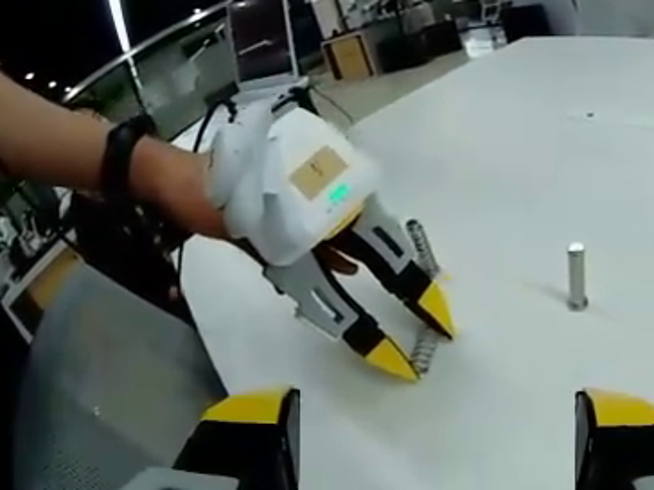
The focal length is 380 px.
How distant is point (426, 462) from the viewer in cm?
20.6

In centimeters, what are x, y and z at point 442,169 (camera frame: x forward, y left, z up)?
(48.5, -15.3, 10.2)

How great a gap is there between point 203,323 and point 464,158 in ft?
1.32

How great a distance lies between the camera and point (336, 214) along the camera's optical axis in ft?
0.57

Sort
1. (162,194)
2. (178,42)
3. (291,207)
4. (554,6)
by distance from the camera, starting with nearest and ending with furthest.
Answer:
1. (291,207)
2. (162,194)
3. (554,6)
4. (178,42)

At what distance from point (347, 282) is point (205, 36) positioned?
649.6 cm

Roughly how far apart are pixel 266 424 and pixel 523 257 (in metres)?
0.28

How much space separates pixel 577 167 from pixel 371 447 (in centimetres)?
36.6

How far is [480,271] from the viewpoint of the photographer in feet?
1.02

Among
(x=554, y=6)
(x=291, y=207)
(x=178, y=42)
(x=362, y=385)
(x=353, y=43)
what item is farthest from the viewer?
(x=178, y=42)

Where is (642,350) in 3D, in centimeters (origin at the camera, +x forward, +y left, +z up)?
(17.8, -19.9, -7.4)

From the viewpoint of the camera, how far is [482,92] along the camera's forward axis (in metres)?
0.68

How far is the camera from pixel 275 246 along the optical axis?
0.18 m

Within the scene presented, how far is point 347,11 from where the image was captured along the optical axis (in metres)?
5.12

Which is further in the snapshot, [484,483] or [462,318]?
[462,318]

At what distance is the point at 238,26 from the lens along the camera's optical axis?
0.78 meters

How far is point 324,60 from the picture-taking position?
18.251 ft

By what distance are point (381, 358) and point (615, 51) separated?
3.004ft

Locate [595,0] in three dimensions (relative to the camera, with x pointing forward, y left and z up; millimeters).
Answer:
(810, -808, 810)

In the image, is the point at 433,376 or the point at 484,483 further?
the point at 433,376

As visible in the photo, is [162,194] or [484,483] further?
[162,194]

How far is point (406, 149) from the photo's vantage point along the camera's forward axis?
0.58 metres

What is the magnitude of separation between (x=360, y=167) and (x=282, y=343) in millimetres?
229
